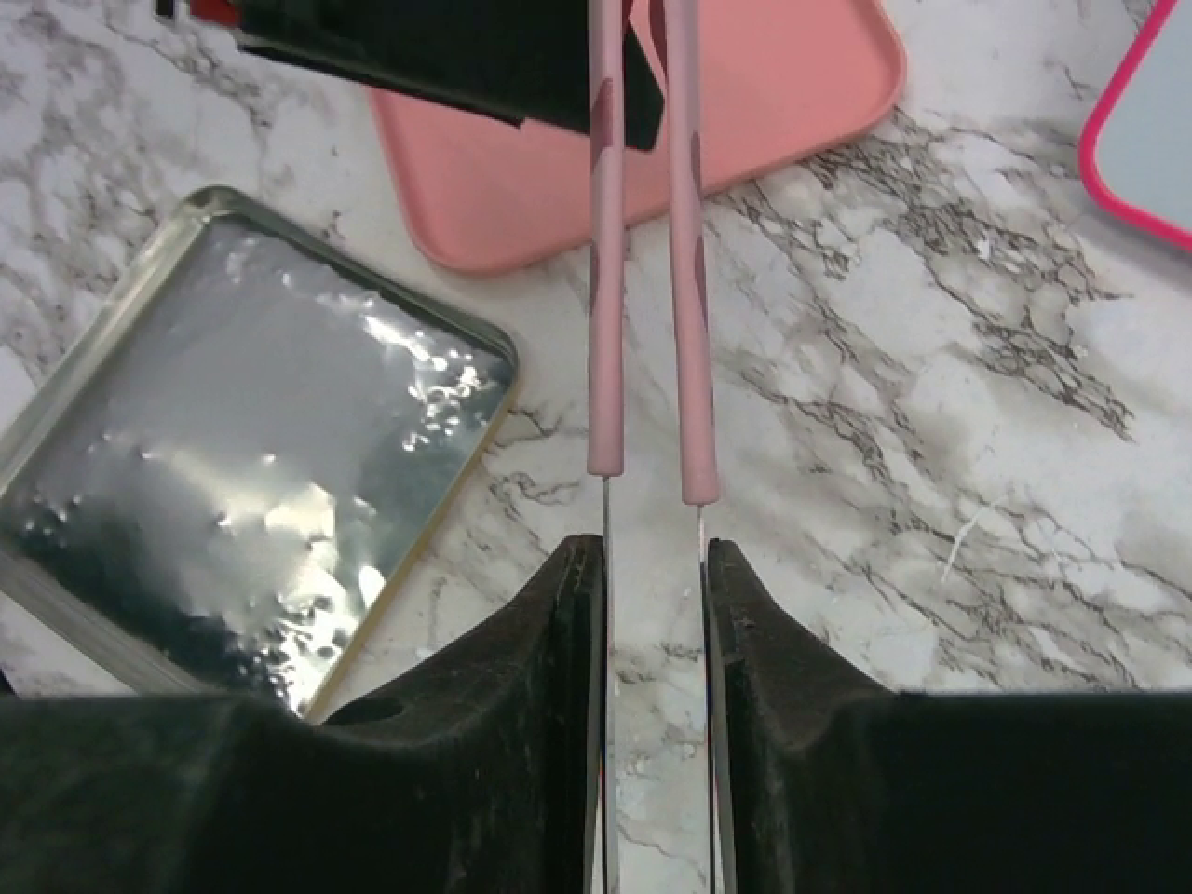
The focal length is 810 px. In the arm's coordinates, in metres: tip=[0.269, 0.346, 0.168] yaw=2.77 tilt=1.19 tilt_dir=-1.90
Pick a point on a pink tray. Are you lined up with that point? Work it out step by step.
Pink tray: pixel (805, 56)
Spot straight below the gripper: (714, 631)
Offset right in the image ≈ 0.045 m
Offset up in the image ≈ 0.243 m
Image right, in the arm's axes = (cos(yaw), sin(yaw)) = (cos(2.77), sin(2.77)) = (-0.932, 0.363)
Image up, in the arm's axes = (-sin(yaw), cos(yaw)) = (-0.363, -0.932)
Move = offset right × image right + offset up × image up = 0.045 × (-0.932, 0.363) + 0.243 × (-0.363, -0.932) = (-0.130, -0.210) m
Goal = tip + move = (0.269, 0.346) + (-0.130, -0.210) = (0.139, 0.136) m
Distance to move = √((-0.130)² + (-0.210)²) = 0.247 m
Lined up (within 0.02 m)? 0.247 ≥ 0.02, so no
